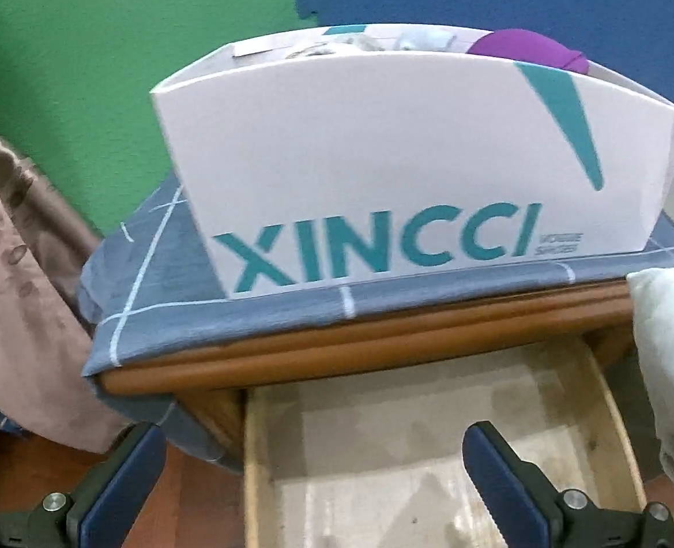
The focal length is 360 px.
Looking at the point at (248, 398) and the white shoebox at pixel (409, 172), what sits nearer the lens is the white shoebox at pixel (409, 172).
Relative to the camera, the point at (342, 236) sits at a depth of 16.4 centimetres.
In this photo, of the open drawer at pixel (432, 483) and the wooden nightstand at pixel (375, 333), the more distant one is the open drawer.
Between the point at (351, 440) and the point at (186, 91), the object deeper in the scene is the point at (351, 440).
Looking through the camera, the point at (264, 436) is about 30.4 centimetres away.
